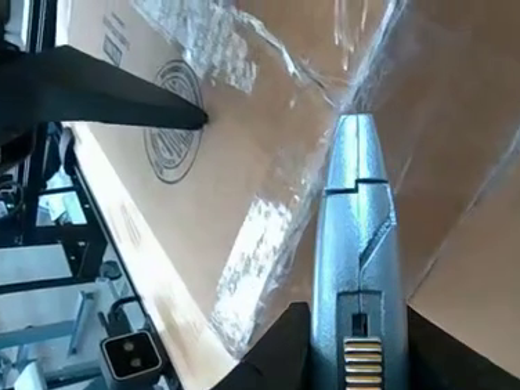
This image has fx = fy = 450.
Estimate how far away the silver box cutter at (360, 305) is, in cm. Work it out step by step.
Actual span ≈ 1.7 cm
Opposite edges: (311, 305), (404, 305)
Span in pixels = 404 - 311 = 93 px
Depth = focal length · actual span / span in pixels = 450 · 1.7 / 93 = 8.2 cm
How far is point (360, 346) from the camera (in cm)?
7.5
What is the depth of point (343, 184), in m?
0.086
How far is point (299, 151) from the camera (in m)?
0.141
